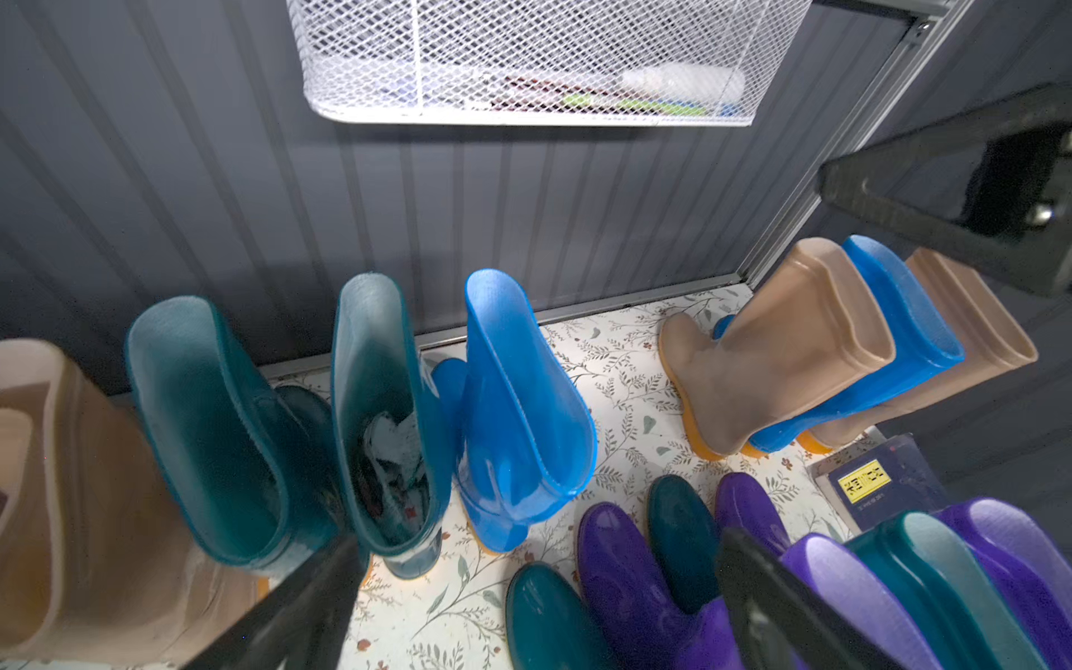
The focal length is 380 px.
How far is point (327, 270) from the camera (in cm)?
46.1
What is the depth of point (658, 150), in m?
0.517
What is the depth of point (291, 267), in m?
0.441
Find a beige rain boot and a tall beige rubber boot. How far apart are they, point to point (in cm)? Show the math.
Beige rain boot: at (958, 280), depth ≈ 40.5 cm
Tall beige rubber boot: at (805, 338), depth ≈ 37.1 cm
Gap in the image plane ≈ 19.9 cm
Depth gap = 40.5 - 37.1 = 3.4 cm
Straight-line distance = sqrt(gap in the image plane^2 + depth gap^2) = sqrt(19.9^2 + 3.4^2) = 20.2 cm
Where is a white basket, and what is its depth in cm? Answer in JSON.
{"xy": [400, 61], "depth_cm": 22.6}
